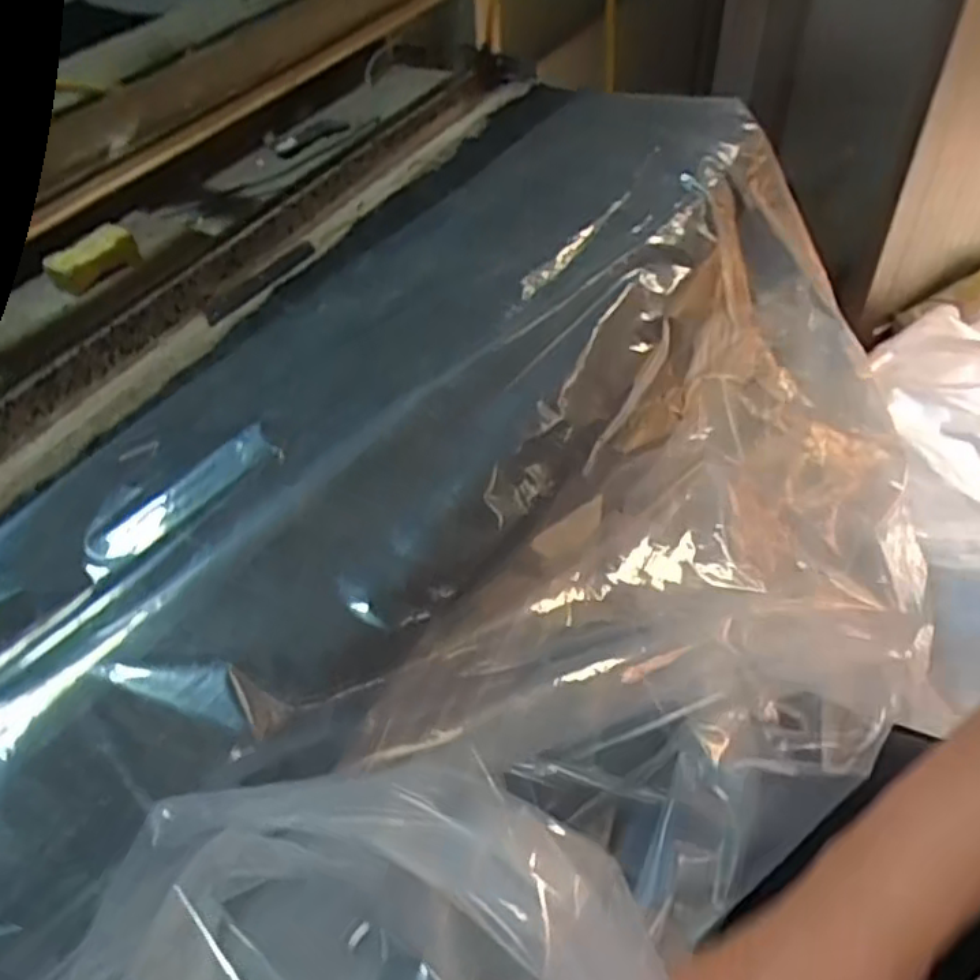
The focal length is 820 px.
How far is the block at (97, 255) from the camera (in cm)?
48.2
